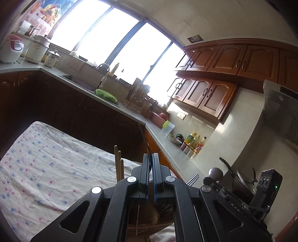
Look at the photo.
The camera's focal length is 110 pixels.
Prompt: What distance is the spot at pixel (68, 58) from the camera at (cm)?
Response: 108.2 centimeters

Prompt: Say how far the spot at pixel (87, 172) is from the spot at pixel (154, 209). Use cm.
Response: 24.8 centimeters

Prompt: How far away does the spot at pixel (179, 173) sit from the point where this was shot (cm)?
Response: 64.8 centimeters

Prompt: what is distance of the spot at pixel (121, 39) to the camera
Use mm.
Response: 1394 millimeters

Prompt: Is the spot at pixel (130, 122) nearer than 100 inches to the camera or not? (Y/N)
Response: Y

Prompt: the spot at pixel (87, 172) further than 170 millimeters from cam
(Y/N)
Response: Y

